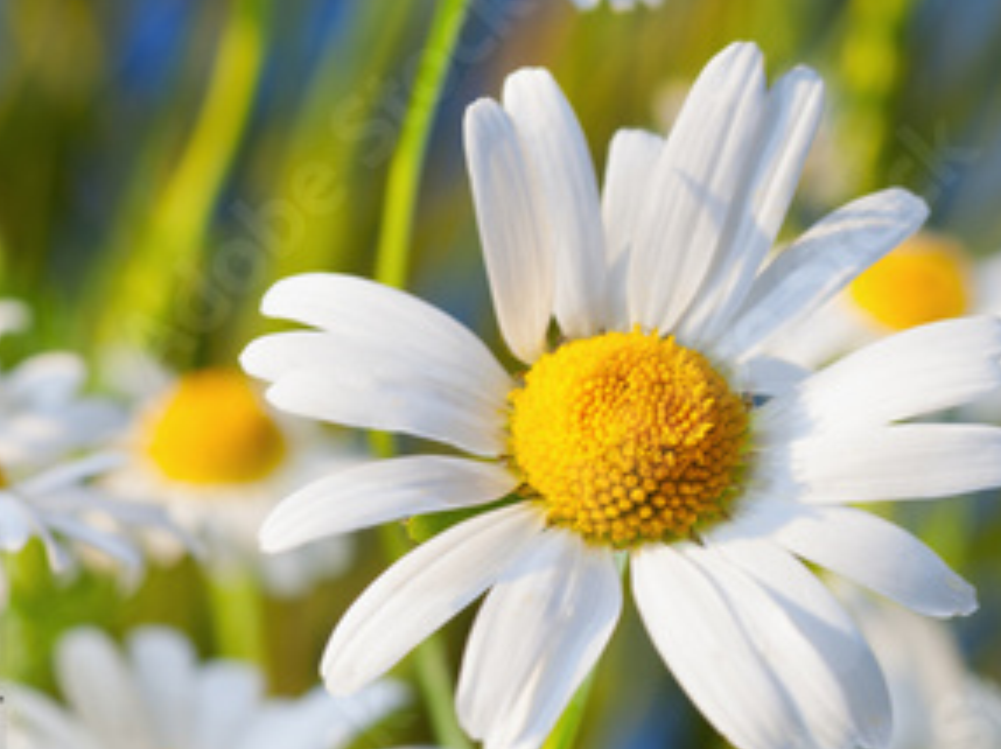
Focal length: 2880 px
The z-distance from the camera to the yellow disc floret located at column 628, row 439 is 17.6 cm.
The daisy flower located at column 642, row 425 appears at a camera distance of 17.9 cm.
The camera sees pixel column 743, row 194 at a depth of 18.6 cm.
Pixel column 789, row 687 has a depth from the camera of 16.7 cm.
Pixel column 582, row 330 sits 19.0 cm from the camera.
In this image, the depth of pixel column 782, row 400 is roughly 18.7 cm.
In the real scene, the daisy flower located at column 642, row 425 and pixel column 582, row 330 are separated by 1.3 cm, point to point.
